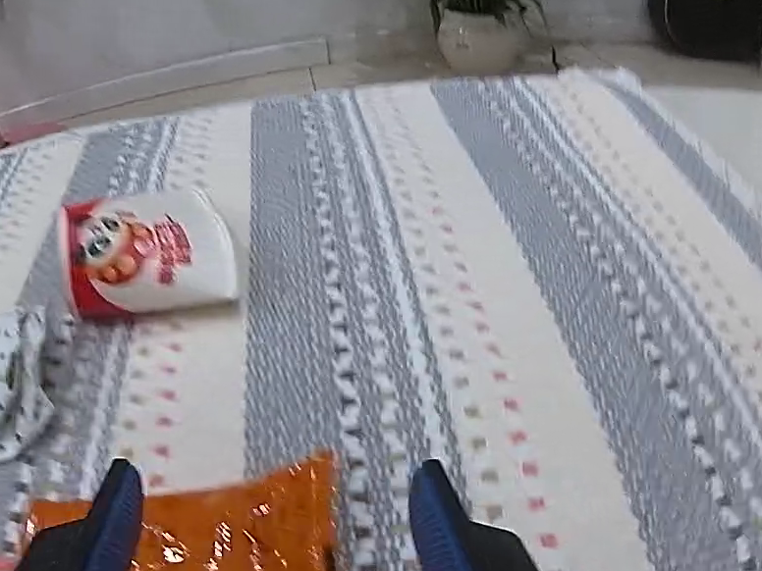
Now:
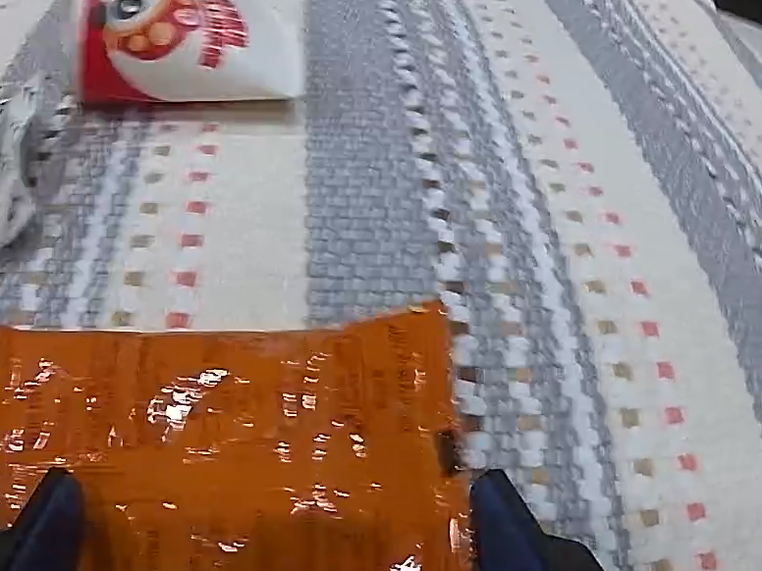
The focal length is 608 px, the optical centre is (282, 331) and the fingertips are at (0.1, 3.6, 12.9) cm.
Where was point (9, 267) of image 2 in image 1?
[40, 450]
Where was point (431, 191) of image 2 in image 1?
[341, 356]
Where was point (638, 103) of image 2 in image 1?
[539, 226]
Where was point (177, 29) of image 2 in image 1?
[137, 259]
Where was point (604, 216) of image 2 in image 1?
[485, 349]
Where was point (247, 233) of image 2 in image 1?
[204, 411]
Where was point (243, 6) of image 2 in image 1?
[190, 225]
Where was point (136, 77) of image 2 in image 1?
[114, 298]
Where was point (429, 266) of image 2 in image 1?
[335, 418]
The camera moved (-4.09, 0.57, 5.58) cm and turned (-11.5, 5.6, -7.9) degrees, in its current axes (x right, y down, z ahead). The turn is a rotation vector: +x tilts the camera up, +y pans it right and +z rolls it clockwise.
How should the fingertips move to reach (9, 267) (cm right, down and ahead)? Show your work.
In image 1: (40, 450)
Lens distortion: too large to triangulate
Depth: about 15.2 cm
Right of the camera: about -7.4 cm
Down from the camera: about -1.7 cm
From the fingertips = (right, down, depth) - fingertips = (-7.4, -1.7, 15.2) - (0.1, 3.6, 12.9) = (-7.5, -5.3, 2.3) cm
Is that point where the fingertips would close? no
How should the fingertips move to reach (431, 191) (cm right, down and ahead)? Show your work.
In image 1: (341, 356)
Lens distortion: small
Without the rotation = (341, 356) rotated by (11.5, -5.6, 7.9) degrees = (286, 237)
Parallax in x = 286 - 431 = -145 px
Pixels from centre = 286 - 282 = 4 px
Depth = (focal length * move right - pixels from centre * move ahead) / parallax = (608 * (-4.09) - 4 * 5.58) / (-145) = (-2486.72 - 22.32) / (-145) = -2509.04 / (-145) = 17.3 cm
Right of the camera: about 4.4 cm
Down from the camera: about -4.1 cm
From the fingertips = (right, down, depth) - fingertips = (4.4, -4.1, 17.3) - (0.1, 3.6, 12.9) = (4.3, -7.7, 4.4) cm
Is that point where the fingertips would close? no
